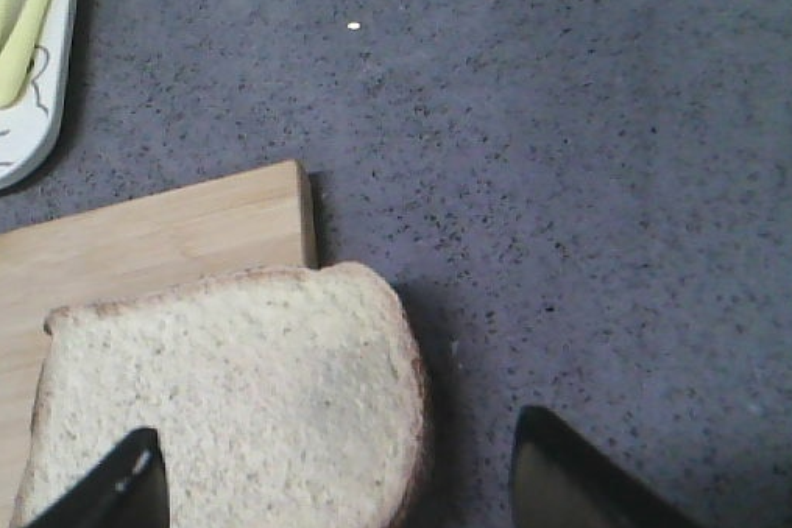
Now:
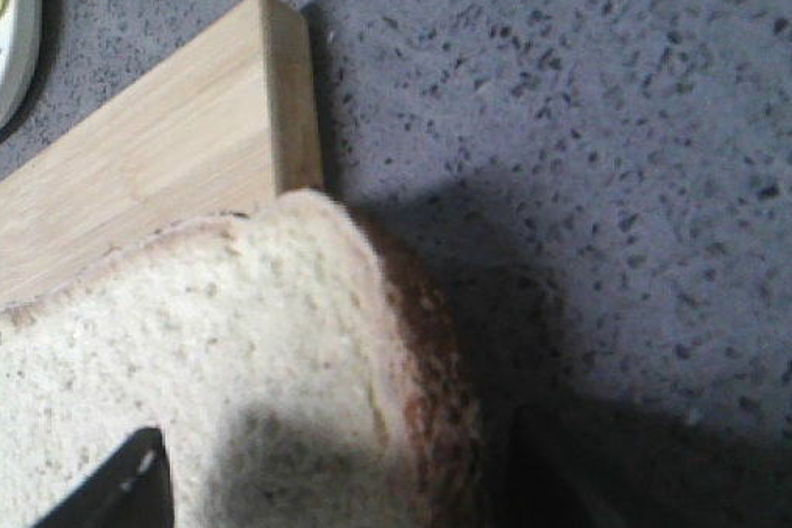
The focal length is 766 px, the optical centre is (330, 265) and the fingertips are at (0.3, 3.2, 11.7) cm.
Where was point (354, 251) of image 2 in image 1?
[385, 293]
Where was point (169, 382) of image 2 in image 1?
[253, 350]
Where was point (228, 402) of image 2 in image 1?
[298, 360]
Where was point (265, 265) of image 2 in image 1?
[327, 295]
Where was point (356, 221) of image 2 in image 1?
[384, 281]
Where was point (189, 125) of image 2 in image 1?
[236, 220]
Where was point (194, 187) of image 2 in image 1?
[240, 256]
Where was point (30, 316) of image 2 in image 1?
[116, 310]
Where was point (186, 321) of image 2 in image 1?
[266, 319]
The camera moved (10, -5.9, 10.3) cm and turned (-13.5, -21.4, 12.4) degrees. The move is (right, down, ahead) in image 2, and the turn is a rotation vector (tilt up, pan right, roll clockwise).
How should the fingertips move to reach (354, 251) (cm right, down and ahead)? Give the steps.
In image 1: (385, 293)
Lens distortion: small
With the camera's turn undone = (385, 293) rotated by (13.5, 21.4, -12.4) degrees = (684, 54)
Disparity in x = 684 - 354 = 330 px
Pixels from centre = 684 - 330 = 354 px
Depth = (focal length * move right - pixels from centre * move ahead) / disparity = (766 * 10 - 354 * 10.3) / 330 = (7660 - 3646.2) / 330 = 4013.8 / 330 = 12.2 cm
Right of the camera = (x - centre x) * depth / focal length = (354 - 330) * 12.2 / 766 = 0.4 cm
Down from the camera = (y - centre y) * depth / focal length = (251 - 265) * 12.2 / 766 = -0.2 cm
Offset = (right, down, depth) - fingertips = (0.4, -0.2, 12.2) - (0.3, 3.2, 11.7) = (0.1, -3.4, 0.5) cm
Between the fingers? no
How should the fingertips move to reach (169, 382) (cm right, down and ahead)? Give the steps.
In image 1: (253, 350)
Lens distortion: small
With the camera's turn undone = (253, 350) rotated by (13.5, 21.4, -12.4) degrees = (545, 151)
Disparity in x = 545 - 169 = 376 px
Pixels from centre = 545 - 330 = 215 px
Depth = (focal length * move right - pixels from centre * move ahead) / disparity = (766 * 10 - 215 * 10.3) / 376 = (7660 - 2214.5) / 376 = 5445.5 / 376 = 14.5 cm
Right of the camera = (x - centre x) * depth / focal length = (169 - 330) * 14.5 / 766 = -3.0 cm
Down from the camera = (y - centre y) * depth / focal length = (382 - 265) * 14.5 / 766 = 2.2 cm
Offset = (right, down, depth) - fingertips = (-3.0, 2.2, 14.5) - (0.3, 3.2, 11.7) = (-3.3, -1.0, 2.8) cm
Between the fingers? no
